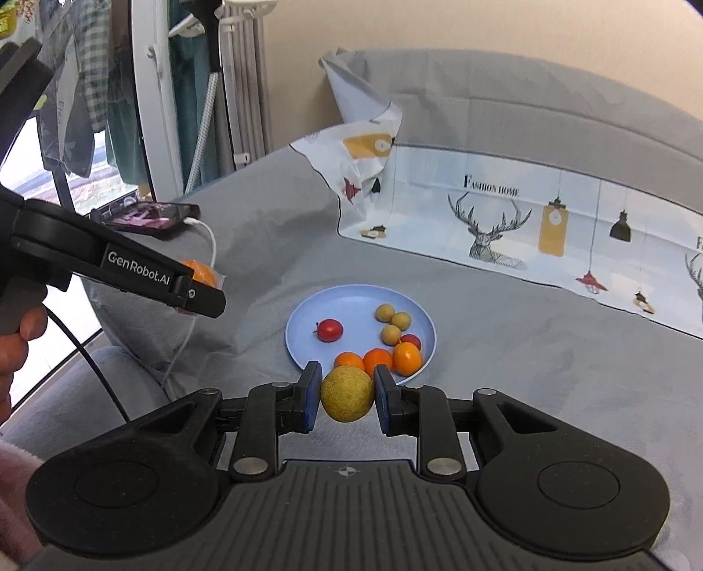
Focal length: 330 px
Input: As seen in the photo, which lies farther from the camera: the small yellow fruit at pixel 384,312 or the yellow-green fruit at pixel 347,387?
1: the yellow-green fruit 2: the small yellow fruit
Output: 2
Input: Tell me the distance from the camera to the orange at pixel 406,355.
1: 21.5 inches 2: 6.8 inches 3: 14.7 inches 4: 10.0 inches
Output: 3
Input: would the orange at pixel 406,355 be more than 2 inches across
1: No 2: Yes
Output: 1
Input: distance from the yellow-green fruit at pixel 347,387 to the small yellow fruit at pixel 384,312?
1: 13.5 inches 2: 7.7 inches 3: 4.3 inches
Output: 1
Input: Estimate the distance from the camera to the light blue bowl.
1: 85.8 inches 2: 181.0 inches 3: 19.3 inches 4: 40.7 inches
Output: 3
